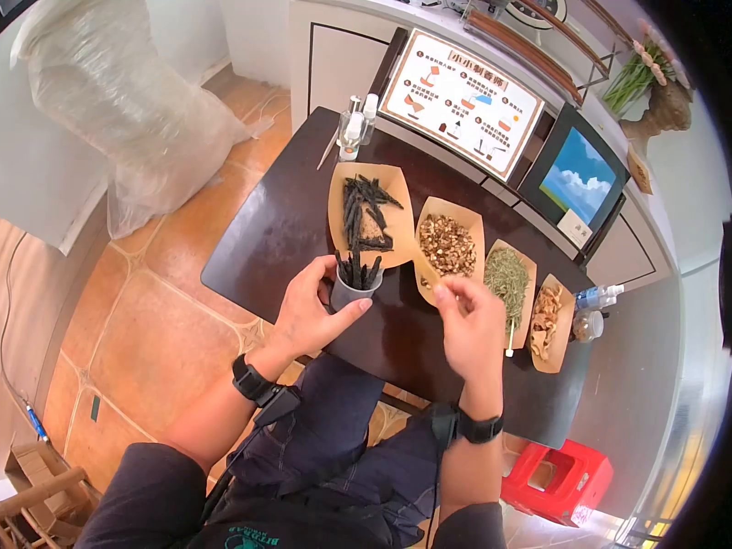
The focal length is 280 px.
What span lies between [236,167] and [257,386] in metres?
0.987

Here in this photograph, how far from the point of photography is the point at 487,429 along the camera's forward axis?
0.254 m

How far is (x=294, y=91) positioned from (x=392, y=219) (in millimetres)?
519

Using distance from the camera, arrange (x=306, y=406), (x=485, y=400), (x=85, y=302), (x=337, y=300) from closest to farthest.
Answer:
(x=485, y=400) → (x=337, y=300) → (x=306, y=406) → (x=85, y=302)

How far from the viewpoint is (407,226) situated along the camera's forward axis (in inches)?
16.06

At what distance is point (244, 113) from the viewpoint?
1.076m

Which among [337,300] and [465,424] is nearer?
[465,424]

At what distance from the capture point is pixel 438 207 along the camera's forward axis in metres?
0.434

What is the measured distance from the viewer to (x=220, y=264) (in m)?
0.363

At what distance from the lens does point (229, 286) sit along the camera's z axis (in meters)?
0.361

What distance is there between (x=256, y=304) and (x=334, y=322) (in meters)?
0.127

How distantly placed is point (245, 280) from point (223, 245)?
0.064m

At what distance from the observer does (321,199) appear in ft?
1.371

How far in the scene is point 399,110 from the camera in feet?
1.561

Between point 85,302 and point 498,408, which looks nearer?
point 498,408

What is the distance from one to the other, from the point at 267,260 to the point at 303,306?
116mm

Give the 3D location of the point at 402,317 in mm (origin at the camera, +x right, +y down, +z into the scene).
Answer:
(65, 74, 491)

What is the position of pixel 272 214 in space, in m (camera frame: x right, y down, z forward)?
(-0.137, -0.091, 0.395)

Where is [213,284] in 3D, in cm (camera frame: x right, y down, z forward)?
(-21.5, 1.3, 35.6)

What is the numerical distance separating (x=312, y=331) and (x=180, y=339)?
839mm

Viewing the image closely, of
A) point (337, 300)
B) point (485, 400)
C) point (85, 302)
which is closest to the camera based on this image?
point (485, 400)

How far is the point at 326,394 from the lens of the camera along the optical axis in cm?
42.5

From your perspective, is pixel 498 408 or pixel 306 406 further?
pixel 306 406
